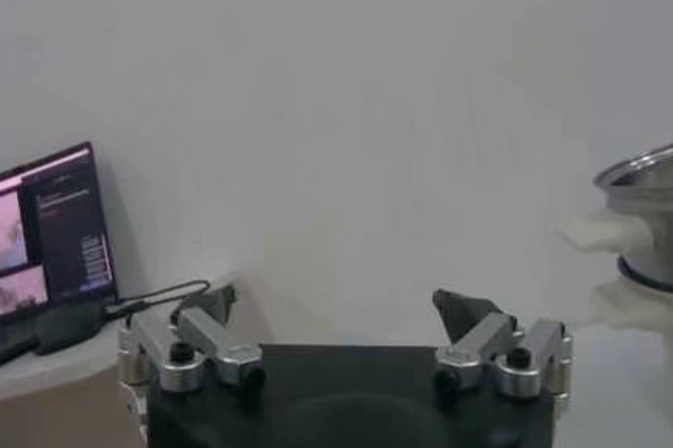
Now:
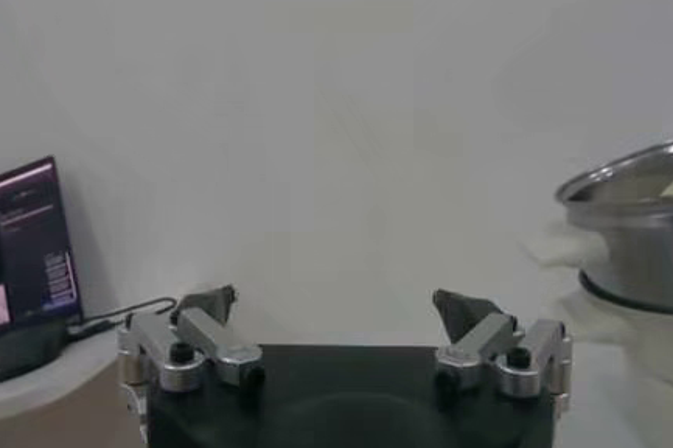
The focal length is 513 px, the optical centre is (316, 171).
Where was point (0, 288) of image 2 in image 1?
[39, 269]
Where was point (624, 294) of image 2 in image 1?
[665, 280]
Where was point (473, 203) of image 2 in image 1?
[505, 192]
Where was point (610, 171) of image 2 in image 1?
[651, 160]
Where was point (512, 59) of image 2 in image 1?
[548, 47]
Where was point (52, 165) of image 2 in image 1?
[88, 150]
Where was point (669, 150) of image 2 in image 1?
out of view
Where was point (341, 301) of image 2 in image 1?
[370, 288]
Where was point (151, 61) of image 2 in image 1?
[186, 49]
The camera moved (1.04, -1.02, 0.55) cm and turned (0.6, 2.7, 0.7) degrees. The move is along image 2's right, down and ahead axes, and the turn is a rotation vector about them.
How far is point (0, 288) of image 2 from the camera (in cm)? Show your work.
Same point in image 1: (39, 269)
Lens distortion: small
Corrected for the turn = (39, 269) rotated by (-0.6, -2.7, -0.7) degrees = (8, 281)
Parallax in x = 8 - 0 = 8 px, too small to triangulate
Depth by eye ≈ 78.7 cm
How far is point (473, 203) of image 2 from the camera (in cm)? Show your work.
Same point in image 1: (505, 192)
Lens distortion: small
Corrected for the turn = (505, 192) rotated by (-0.6, -2.7, -0.7) degrees = (478, 195)
Parallax in y = 195 - 203 = -8 px, too small to triangulate
Depth by eye ≈ 68.8 cm
